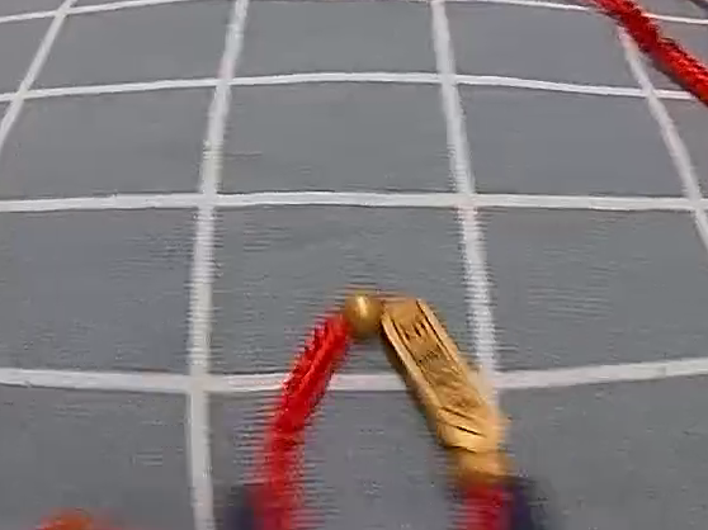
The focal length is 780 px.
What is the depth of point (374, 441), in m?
0.13
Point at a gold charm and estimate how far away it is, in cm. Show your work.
Pixel: (466, 422)
Edges: (376, 296), (503, 478)
Size in pixels = √((503 − 376)² + (478 − 296)²) = 222 px
Actual size ≈ 3.9 cm
Distance = focal length × actual size ÷ size in pixels = 780 × 3.9 ÷ 222 = 13.7 cm
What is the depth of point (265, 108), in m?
0.16
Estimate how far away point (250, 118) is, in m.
0.16
